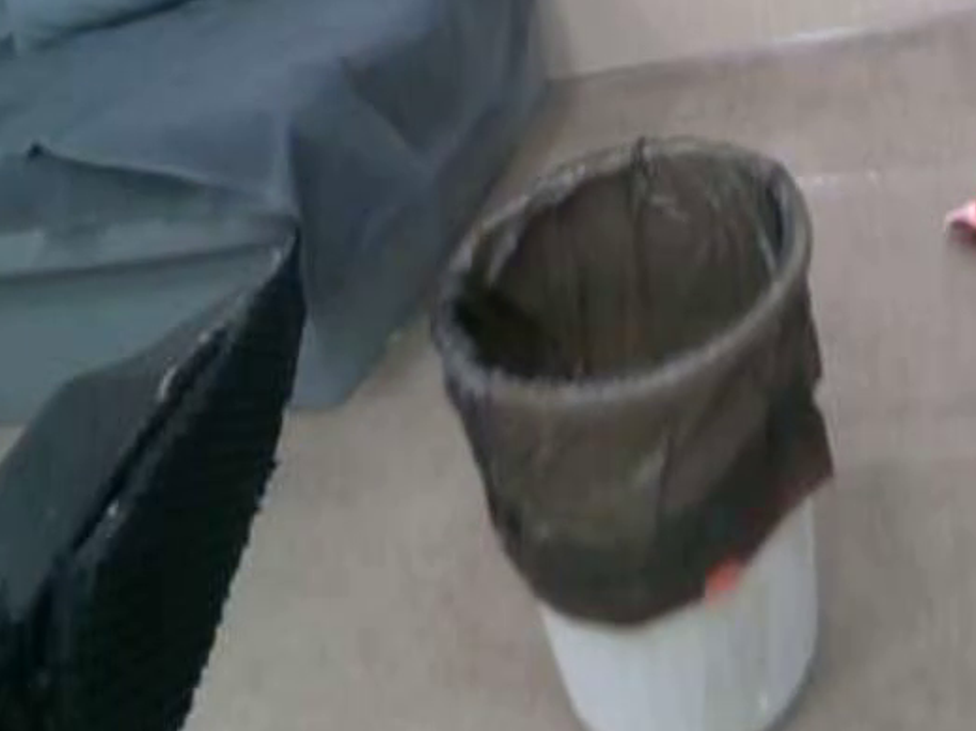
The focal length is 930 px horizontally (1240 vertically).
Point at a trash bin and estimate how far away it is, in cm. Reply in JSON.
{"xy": [625, 331], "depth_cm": 64.5}
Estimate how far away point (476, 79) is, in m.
1.240
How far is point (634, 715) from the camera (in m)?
0.567
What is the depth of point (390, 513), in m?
0.850
